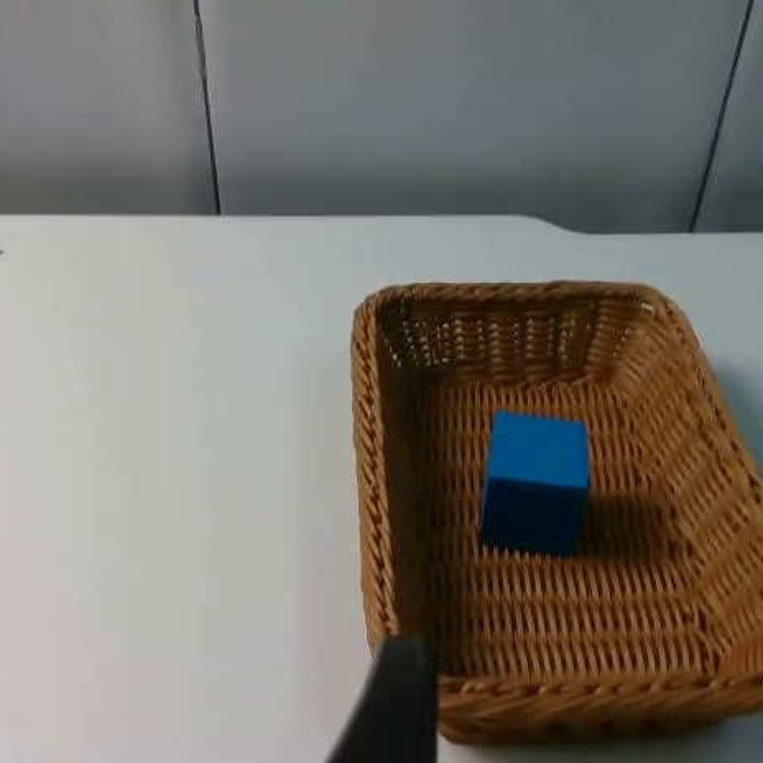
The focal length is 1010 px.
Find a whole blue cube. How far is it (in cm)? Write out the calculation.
Pixel: (535, 489)
Edges: (527, 549), (545, 417)
Size in the image = √((545 - 527)² + (549 - 417)²) = 133 px
True size ≈ 7.0 cm
Distance from the camera = focal length · true size / size in the image = 1010 · 7.0 / 133 = 53.2 cm
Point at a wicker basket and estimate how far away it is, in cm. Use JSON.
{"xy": [681, 620], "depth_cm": 50.7}
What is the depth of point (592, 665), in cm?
48.6
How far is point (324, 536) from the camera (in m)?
0.556
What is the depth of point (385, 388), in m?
0.574
